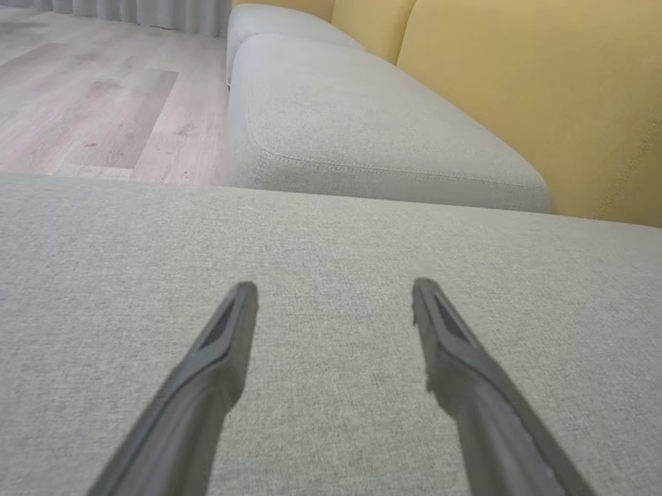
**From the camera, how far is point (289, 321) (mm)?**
227 millimeters

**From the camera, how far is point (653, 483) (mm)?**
183 millimeters

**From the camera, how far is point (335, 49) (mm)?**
1277 millimeters

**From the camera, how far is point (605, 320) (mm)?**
281 millimeters

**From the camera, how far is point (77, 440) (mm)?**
154 millimeters

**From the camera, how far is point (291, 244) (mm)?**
296 millimeters

